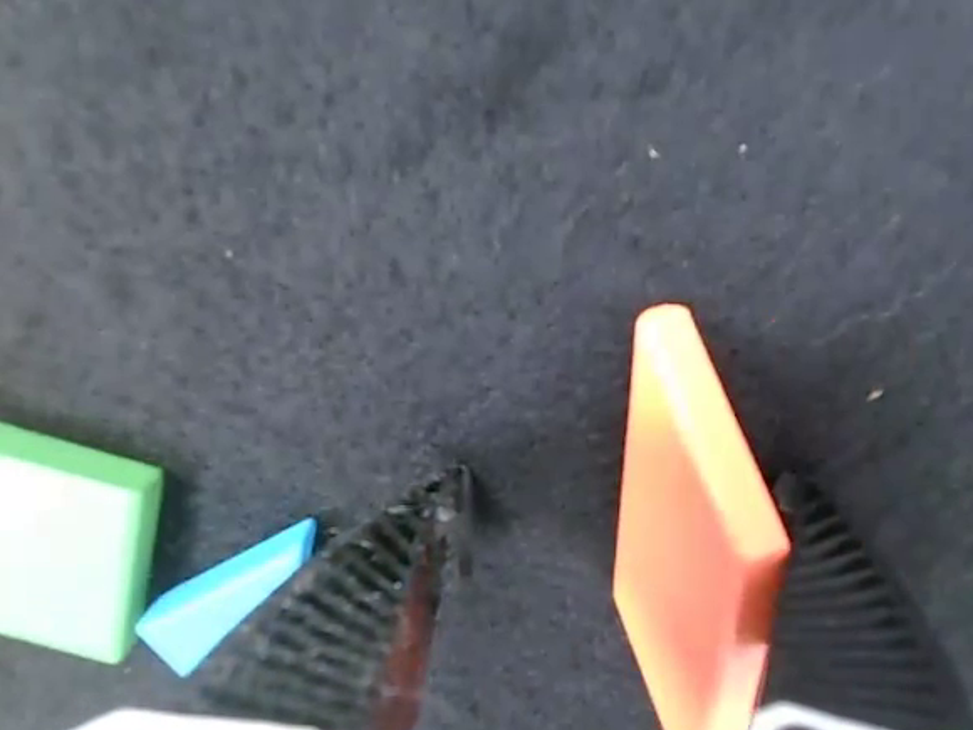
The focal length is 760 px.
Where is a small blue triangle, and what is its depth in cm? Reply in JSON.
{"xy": [225, 596], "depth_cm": 12.2}
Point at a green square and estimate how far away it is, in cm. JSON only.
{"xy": [64, 537], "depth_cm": 11.7}
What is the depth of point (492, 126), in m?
0.098
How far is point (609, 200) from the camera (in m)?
0.101
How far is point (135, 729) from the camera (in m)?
0.075
